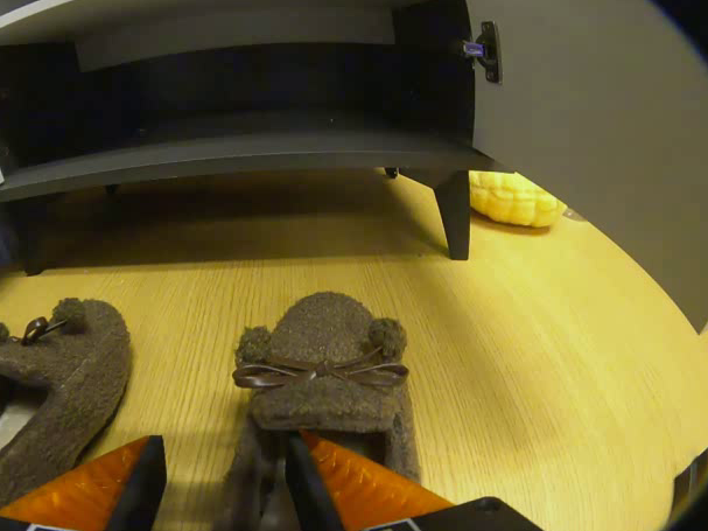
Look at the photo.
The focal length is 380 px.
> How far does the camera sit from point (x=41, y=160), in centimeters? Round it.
30 cm
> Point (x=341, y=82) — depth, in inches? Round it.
19 in
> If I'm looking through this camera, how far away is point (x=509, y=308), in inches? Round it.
13 in
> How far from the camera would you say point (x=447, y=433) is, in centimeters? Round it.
21 cm
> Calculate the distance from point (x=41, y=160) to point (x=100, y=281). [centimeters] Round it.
19 cm
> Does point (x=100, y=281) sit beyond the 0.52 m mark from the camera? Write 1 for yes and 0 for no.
0
